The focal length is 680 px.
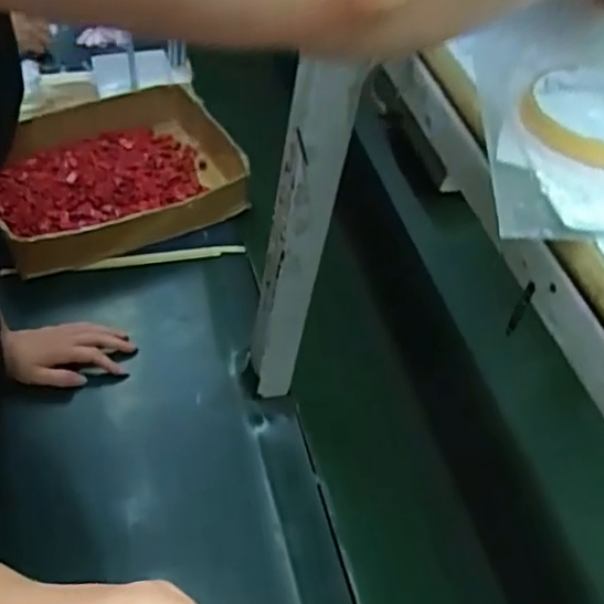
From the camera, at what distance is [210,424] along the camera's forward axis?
0.778m

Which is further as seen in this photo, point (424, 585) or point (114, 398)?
point (424, 585)

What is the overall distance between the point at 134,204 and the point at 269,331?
1.255ft

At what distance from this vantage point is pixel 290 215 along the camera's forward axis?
61.3cm

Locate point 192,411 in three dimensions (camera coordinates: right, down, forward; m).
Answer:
(-0.131, 0.130, 0.784)

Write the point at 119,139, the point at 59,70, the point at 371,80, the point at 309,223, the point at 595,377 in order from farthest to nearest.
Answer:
1. the point at 59,70
2. the point at 119,139
3. the point at 309,223
4. the point at 371,80
5. the point at 595,377

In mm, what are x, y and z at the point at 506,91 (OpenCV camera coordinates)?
(104, -107, 401)

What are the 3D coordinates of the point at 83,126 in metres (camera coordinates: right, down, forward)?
(-0.345, -0.266, 1.081)

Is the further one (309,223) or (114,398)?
(114,398)

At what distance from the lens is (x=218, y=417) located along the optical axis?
30.79 inches

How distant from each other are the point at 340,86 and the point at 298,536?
0.440m

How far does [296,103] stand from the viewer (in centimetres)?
55.7

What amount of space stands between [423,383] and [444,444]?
0.097 metres

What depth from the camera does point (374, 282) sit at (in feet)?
2.986

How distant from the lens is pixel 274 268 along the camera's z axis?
658 mm

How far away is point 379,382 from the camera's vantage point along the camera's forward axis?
3.214 feet

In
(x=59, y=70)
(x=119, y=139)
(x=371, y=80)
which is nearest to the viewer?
(x=371, y=80)

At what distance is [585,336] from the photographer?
0.337 m

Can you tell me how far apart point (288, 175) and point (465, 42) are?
0.204 metres

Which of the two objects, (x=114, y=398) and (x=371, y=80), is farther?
(x=114, y=398)

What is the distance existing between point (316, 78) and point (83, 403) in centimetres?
45.5

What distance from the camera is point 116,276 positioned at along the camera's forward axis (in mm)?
930

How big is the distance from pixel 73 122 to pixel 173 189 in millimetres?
212
